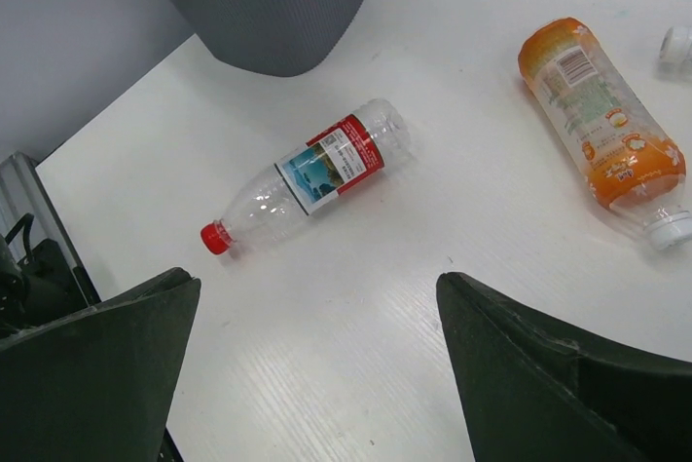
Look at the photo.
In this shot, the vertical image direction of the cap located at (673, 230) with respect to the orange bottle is down.
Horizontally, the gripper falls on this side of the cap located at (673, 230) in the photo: left
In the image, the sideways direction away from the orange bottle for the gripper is left.
